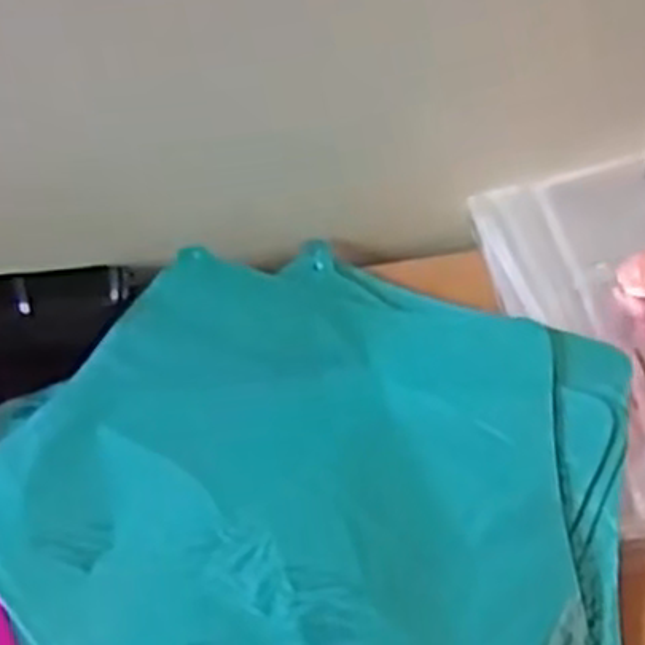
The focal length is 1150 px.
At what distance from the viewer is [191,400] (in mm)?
469

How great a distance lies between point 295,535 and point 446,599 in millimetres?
61

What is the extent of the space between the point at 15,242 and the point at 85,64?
13.3 cm

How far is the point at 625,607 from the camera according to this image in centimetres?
38.8

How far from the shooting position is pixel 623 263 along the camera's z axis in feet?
1.677

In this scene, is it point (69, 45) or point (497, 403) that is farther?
point (69, 45)

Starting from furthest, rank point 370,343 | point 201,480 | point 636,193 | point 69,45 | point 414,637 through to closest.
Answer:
point 69,45, point 636,193, point 370,343, point 201,480, point 414,637

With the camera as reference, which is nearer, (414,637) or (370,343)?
(414,637)

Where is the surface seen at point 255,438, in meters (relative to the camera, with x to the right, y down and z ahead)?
(-0.026, 0.046, 0.454)

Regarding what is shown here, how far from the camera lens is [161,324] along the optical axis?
0.495 metres

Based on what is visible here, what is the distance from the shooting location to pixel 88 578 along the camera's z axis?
0.406 meters

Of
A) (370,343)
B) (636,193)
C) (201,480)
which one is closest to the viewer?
(201,480)

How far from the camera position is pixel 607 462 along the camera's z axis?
16.75 inches

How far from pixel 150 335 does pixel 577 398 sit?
180mm

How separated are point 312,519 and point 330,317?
11.5 centimetres

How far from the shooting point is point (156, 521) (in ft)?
1.389

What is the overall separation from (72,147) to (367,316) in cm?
24.5

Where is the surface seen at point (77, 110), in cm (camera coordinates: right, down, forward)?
(-13.8, -11.8, 67.6)

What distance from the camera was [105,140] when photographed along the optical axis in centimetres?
67.4

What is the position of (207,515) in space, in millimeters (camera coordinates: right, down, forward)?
(-43, 72, 423)

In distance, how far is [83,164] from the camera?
2.172 feet

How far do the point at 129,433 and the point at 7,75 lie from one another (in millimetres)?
294

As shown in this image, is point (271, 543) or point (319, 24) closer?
point (271, 543)
